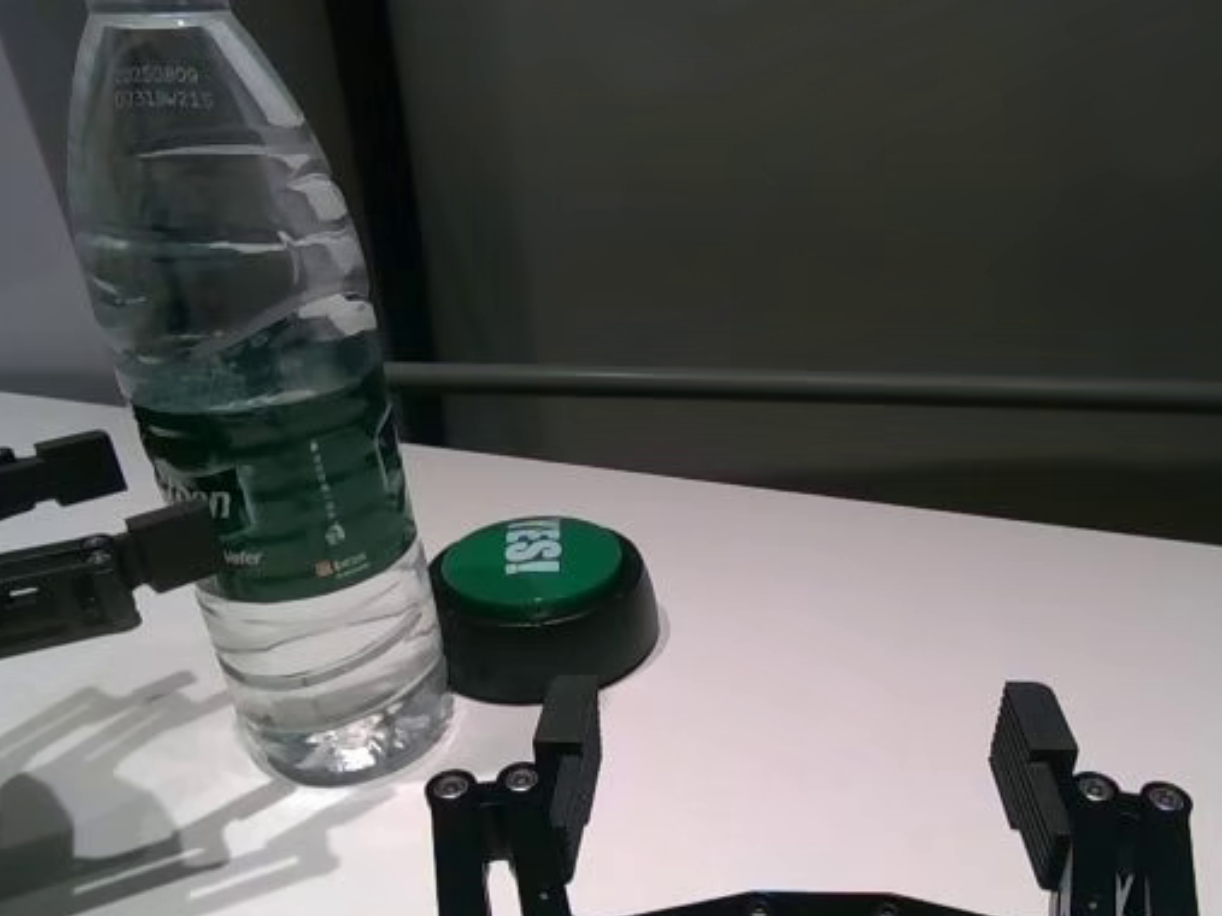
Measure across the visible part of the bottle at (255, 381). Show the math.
Actual size ≈ 5.9 cm
Endpoints: (138, 420), (376, 341)
Size in pixels = √((376 - 138)² + (420 - 341)²) = 251 px
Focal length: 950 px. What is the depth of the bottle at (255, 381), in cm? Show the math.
Depth = focal length × actual size / size in pixels = 950 × 5.9 / 251 = 22.3 cm
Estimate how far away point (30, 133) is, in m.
0.518
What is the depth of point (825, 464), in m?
0.983
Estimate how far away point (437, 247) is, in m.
0.918
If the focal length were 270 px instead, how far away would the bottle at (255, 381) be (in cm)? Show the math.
Depth = focal length × actual size / size in pixels = 270 × 5.9 / 251 = 6.3 cm
